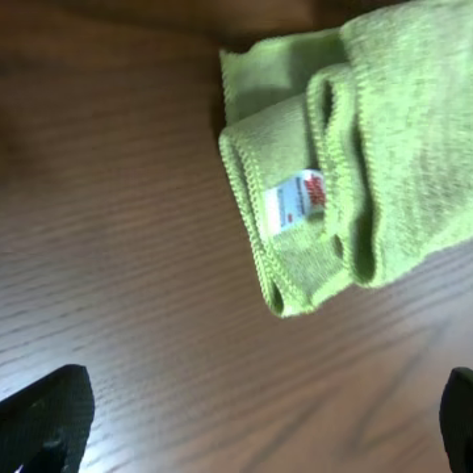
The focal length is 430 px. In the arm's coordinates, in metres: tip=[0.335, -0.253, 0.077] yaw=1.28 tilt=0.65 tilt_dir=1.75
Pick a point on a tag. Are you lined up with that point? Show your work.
Tag: at (293, 199)
Going straight down, the gripper lands at: (135, 288)
Error right in the image ~ 0.062 m
Error up in the image ~ 0.034 m
Image right, in the arm's axes = (cos(yaw), sin(yaw)) = (cos(1.28), sin(1.28)) = (0.287, 0.958)
Image up, in the arm's axes = (-sin(yaw), cos(yaw)) = (-0.958, 0.287)
Move = error right * image right + error up * image up = 0.062 * (0.287, 0.958) + 0.034 * (-0.958, 0.287) = (-0.015, 0.069) m
Target = tip + move = (0.335, -0.253) + (-0.015, 0.069) = (0.320, -0.184) m
Length of the move = sqrt((-0.015)**2 + 0.069**2) = 0.071 m
Lined up (within 0.02 m)? 0.071 >= 0.02, so no
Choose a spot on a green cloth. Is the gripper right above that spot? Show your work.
Green cloth: at (372, 103)
Going straight down, the gripper lands at: (135, 288)
Error right in the image ~ 0.083 m
Error up in the image ~ 0.073 m
Image right, in the arm's axes = (cos(yaw), sin(yaw)) = (cos(1.28), sin(1.28)) = (0.287, 0.958)
Image up, in the arm's axes = (-sin(yaw), cos(yaw)) = (-0.958, 0.287)
Move = error right * image right + error up * image up = 0.083 * (0.287, 0.958) + 0.073 * (-0.958, 0.287) = (-0.046, 0.100) m
Target = tip + move = (0.335, -0.253) + (-0.046, 0.100) = (0.289, -0.153) m
Length of the move = sqrt((-0.046)**2 + 0.100**2) = 0.110 m
Lined up (within 0.02 m)? 0.110 >= 0.02, so no
